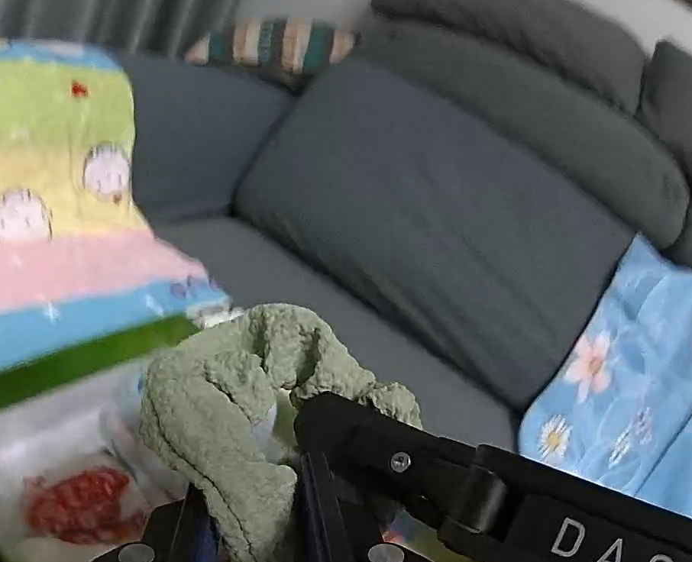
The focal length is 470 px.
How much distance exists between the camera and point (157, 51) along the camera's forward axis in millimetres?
1040

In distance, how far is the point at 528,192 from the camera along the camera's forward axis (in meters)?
0.67

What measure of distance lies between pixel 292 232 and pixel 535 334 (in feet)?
1.23

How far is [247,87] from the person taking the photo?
79.4cm

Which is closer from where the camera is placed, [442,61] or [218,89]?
[218,89]

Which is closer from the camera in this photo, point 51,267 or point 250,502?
point 250,502

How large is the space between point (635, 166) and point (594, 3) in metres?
0.46

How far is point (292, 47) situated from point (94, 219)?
22.58 inches

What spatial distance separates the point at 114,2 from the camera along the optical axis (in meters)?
0.86

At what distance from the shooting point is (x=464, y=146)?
2.297ft

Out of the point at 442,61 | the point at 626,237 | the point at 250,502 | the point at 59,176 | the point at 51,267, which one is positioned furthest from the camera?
the point at 442,61

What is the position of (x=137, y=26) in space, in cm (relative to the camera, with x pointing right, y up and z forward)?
(-46.7, 64.2, 94.8)

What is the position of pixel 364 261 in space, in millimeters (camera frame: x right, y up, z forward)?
(26, 27, 655)

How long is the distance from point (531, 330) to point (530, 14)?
23.66 inches

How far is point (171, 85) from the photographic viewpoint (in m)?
0.63

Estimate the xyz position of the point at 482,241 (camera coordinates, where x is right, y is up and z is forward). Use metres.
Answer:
(0.190, 0.057, 0.637)

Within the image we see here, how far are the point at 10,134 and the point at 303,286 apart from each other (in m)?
0.42

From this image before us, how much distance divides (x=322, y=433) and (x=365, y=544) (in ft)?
0.15

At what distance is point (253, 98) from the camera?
2.585 feet

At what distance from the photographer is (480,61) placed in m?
0.77

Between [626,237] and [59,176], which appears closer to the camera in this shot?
[59,176]

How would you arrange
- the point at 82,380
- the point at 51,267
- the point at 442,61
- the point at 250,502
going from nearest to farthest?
the point at 250,502
the point at 82,380
the point at 51,267
the point at 442,61

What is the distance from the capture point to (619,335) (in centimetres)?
57.2
